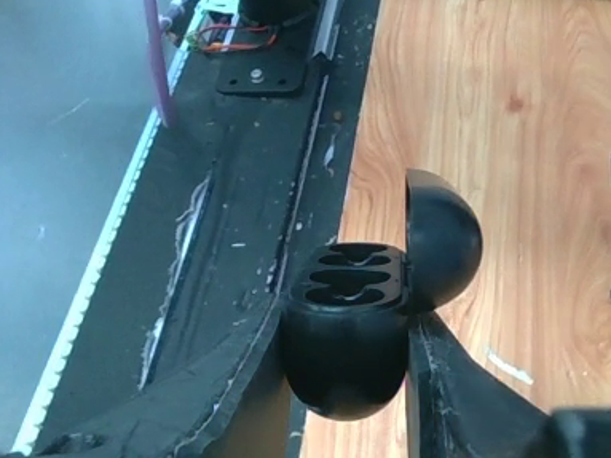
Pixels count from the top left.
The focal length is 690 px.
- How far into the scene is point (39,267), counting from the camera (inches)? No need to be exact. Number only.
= 19
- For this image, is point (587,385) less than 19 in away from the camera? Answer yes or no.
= Yes
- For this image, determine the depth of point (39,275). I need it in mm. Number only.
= 481
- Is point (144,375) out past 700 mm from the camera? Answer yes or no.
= No
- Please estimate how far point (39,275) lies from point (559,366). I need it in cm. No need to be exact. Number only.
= 34
